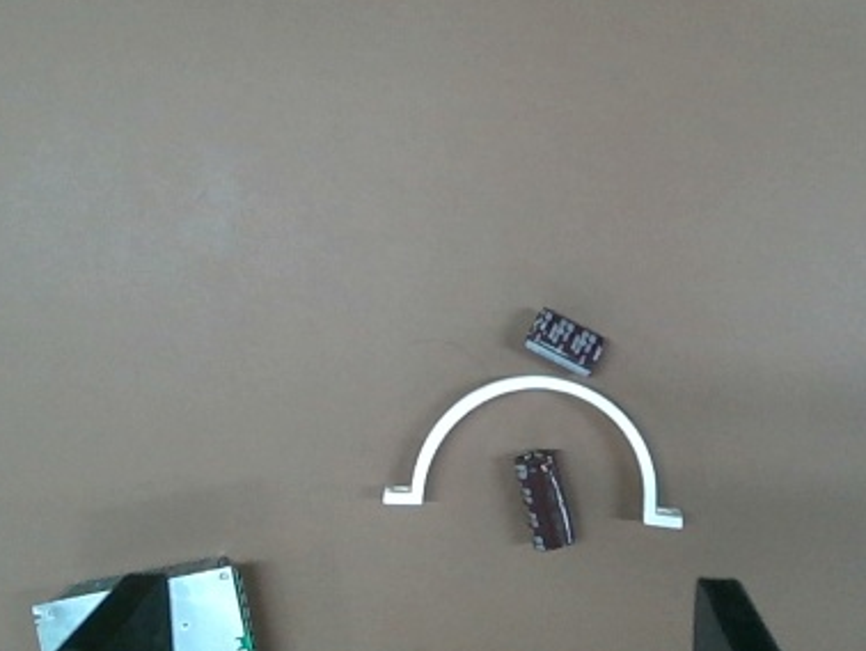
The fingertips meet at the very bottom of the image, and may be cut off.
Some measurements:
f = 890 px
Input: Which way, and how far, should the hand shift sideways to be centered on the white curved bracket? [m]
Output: left: 0.047 m
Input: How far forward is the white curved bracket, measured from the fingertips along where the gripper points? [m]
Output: 0.411 m
